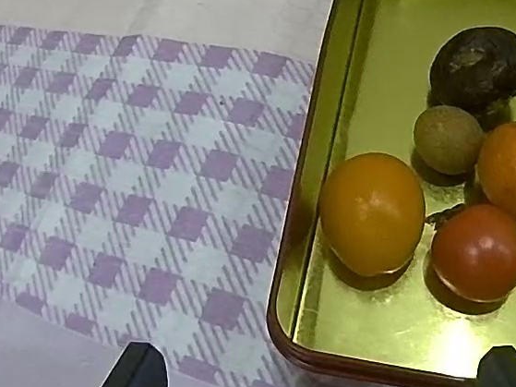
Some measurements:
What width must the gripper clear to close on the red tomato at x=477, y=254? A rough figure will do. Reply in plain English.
Approximately 3 cm.
